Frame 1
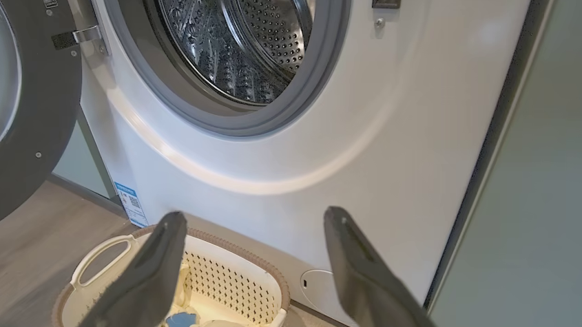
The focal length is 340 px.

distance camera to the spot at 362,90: 32.3 cm.
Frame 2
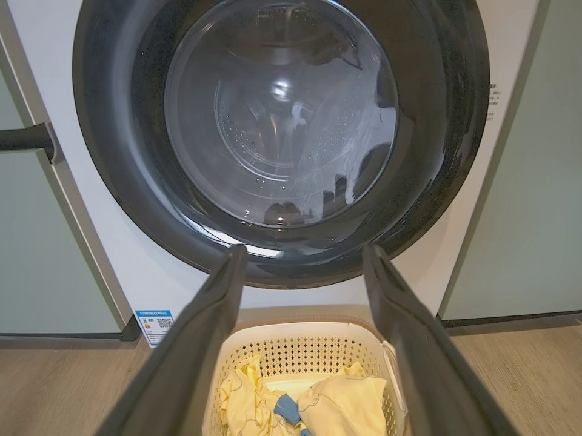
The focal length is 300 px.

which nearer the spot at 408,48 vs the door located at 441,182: The spot at 408,48.
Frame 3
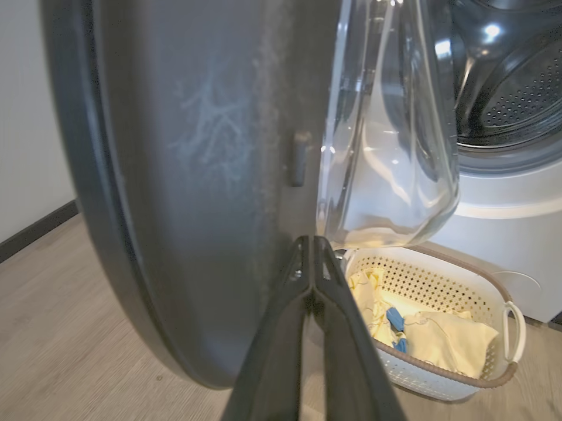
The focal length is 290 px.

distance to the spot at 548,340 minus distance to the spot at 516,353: 16.5 cm.
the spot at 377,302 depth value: 54.2 cm.
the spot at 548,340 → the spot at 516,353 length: 29.0 cm.
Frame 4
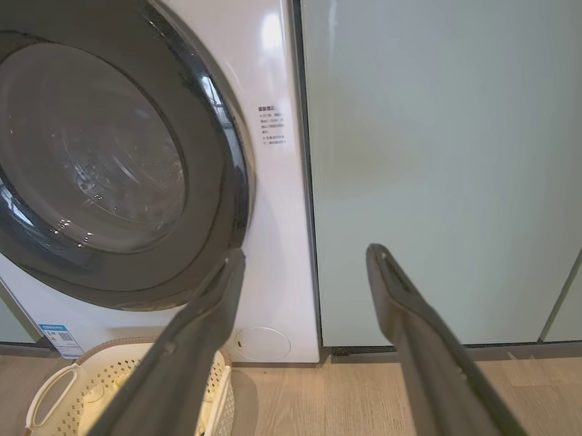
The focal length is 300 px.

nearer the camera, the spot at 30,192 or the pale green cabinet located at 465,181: The pale green cabinet located at 465,181.
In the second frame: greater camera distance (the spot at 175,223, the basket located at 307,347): The basket located at 307,347.
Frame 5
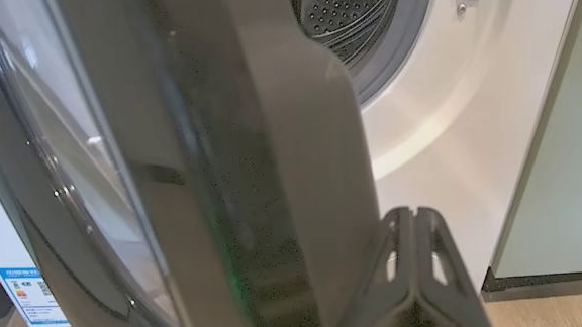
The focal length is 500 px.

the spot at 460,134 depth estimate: 49.0 cm.
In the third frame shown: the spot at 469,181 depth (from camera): 46.2 cm.
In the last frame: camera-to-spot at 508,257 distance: 61.5 cm.
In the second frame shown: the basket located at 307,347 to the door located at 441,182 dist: 37.9 cm.
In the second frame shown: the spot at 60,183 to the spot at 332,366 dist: 54.2 cm.
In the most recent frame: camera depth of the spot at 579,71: 43.5 cm.
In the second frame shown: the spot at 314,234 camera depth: 44.3 cm.
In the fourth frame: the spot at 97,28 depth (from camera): 32.2 cm.
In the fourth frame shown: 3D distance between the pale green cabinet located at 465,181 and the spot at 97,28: 47.4 cm.
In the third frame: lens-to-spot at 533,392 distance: 46.8 cm.
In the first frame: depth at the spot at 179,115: 46.4 cm.
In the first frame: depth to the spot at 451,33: 25.3 cm.
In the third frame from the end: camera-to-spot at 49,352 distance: 61.0 cm.
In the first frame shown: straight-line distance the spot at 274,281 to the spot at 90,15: 44.2 cm.
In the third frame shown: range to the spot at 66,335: 63.7 cm.
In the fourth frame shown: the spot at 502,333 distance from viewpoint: 52.4 cm.
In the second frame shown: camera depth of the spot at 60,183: 43.0 cm.
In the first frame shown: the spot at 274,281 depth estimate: 44.5 cm.
